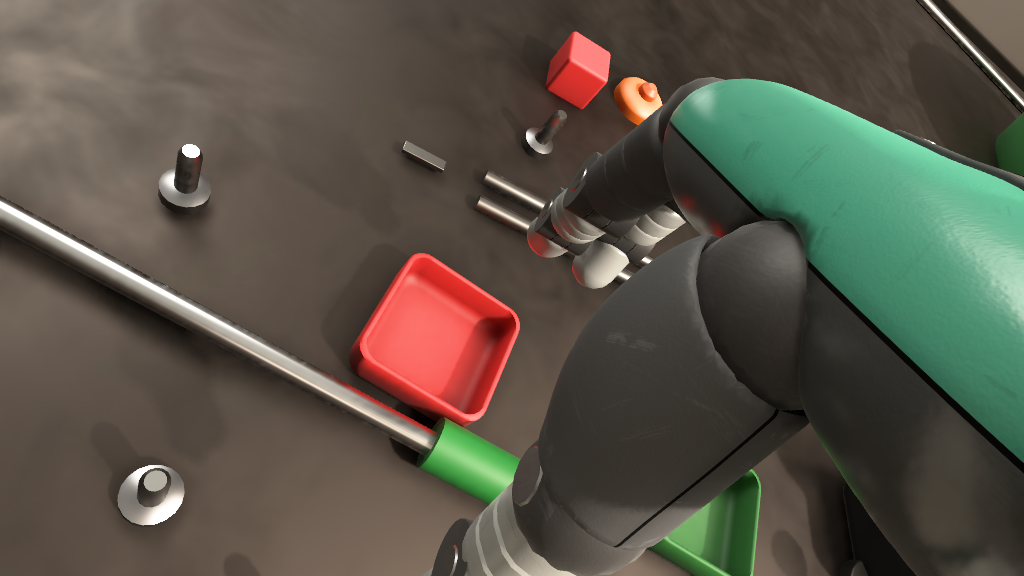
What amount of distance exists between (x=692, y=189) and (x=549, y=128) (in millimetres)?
302

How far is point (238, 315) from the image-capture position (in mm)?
288

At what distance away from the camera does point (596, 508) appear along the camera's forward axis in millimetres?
112

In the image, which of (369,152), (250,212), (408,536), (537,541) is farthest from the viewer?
(369,152)

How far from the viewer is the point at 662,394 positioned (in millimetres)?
98

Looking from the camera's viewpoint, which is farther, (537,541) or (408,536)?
(408,536)

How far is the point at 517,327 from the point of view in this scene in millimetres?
334

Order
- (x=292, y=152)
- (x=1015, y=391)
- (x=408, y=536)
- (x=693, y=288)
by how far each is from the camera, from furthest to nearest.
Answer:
(x=292, y=152) > (x=408, y=536) > (x=693, y=288) > (x=1015, y=391)

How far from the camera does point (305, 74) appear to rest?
1.200 feet

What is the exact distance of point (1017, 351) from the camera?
62 millimetres

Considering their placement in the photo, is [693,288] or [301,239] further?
[301,239]

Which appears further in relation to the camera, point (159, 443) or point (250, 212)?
point (250, 212)

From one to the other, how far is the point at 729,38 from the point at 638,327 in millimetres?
662

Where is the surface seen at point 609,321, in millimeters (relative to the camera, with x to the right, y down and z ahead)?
(17, 6, 107)

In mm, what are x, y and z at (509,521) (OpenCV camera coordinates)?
(-1, 50, 133)

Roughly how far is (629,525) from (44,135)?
30.6 centimetres

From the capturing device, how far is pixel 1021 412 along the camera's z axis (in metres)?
0.060

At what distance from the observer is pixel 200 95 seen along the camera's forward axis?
0.326m

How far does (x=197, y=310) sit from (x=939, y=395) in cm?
26.6

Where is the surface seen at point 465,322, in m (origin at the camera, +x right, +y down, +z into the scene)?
(-0.026, 0.019, 0.344)

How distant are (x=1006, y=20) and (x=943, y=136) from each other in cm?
53.5

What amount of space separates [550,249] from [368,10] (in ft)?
0.860

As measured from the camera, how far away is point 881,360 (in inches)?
2.87
